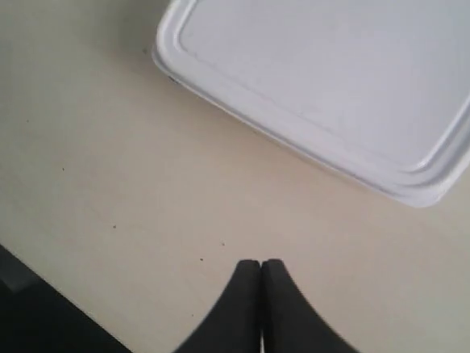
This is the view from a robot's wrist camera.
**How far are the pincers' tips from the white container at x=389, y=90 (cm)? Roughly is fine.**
13

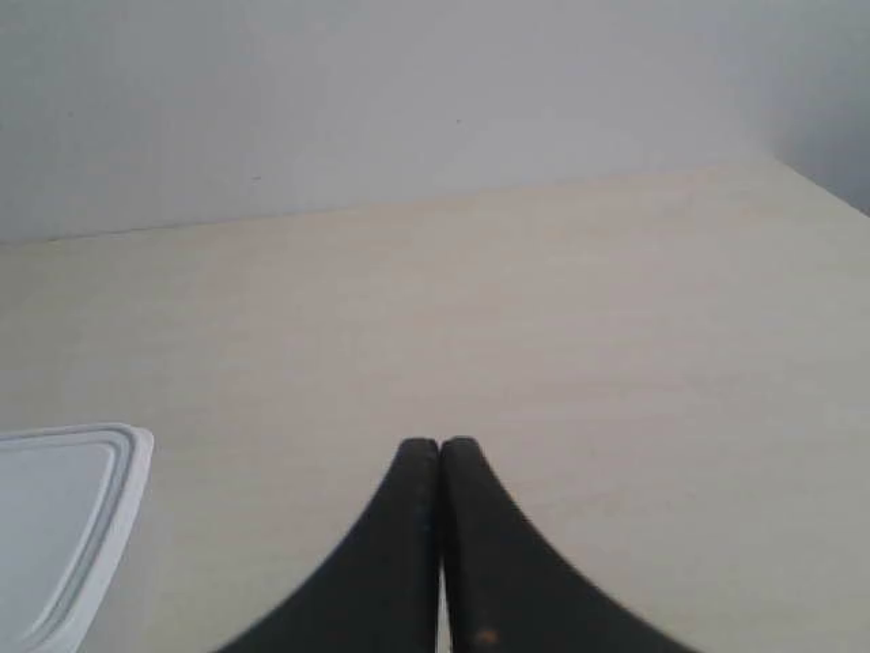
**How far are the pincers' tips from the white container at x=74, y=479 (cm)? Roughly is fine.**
24

